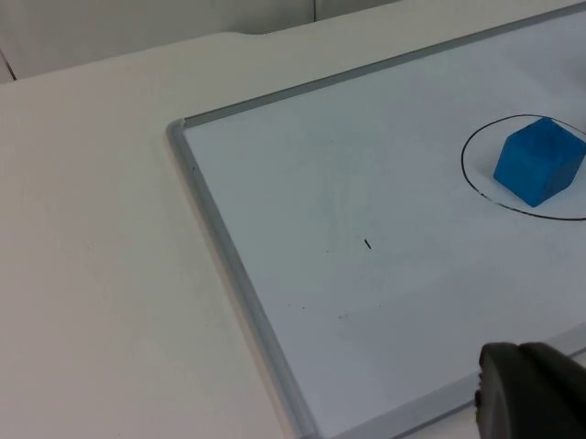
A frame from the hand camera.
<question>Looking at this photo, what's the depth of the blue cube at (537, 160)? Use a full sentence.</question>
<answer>The blue cube at (537, 160) has a depth from the camera of 18.7 inches.</answer>
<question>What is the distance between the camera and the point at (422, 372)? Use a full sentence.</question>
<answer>The depth at the point at (422, 372) is 16.0 inches.</answer>
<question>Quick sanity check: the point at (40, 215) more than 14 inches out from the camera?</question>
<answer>yes</answer>
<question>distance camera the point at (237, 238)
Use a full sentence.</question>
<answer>The camera sees the point at (237, 238) at a depth of 19.6 inches.</answer>
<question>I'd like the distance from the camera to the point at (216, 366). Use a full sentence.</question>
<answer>In this image, the depth of the point at (216, 366) is roughly 16.5 inches.</answer>
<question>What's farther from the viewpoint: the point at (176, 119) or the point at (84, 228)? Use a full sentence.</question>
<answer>From the camera's viewpoint, the farther of the point at (176, 119) and the point at (84, 228) is the point at (176, 119).</answer>
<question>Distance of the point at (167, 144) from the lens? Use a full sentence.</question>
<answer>Measured from the camera, the point at (167, 144) is 23.1 inches away.</answer>
